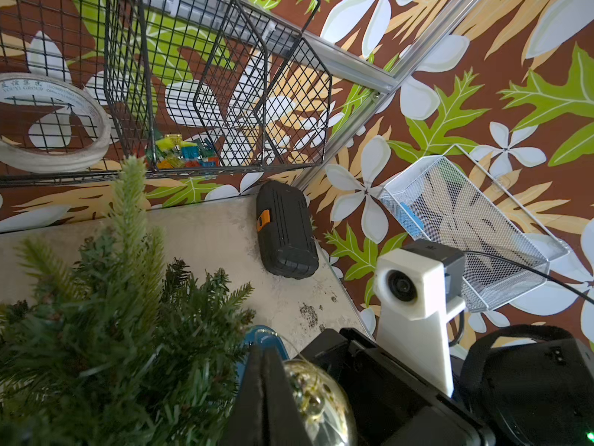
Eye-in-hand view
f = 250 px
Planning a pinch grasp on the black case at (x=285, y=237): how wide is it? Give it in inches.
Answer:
5.9
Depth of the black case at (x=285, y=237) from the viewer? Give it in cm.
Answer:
60.2
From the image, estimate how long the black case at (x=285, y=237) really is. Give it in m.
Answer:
0.250
